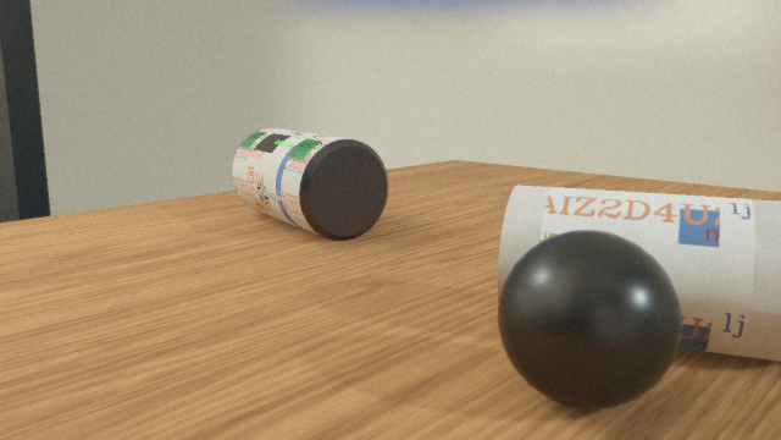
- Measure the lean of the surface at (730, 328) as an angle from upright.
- Around 24 degrees.
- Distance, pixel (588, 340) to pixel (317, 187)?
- Around 0.257 m.
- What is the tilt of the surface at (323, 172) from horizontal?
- Around 90 degrees.
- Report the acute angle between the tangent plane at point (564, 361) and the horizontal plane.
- Around 79 degrees.
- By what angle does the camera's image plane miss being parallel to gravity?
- Around 12 degrees.
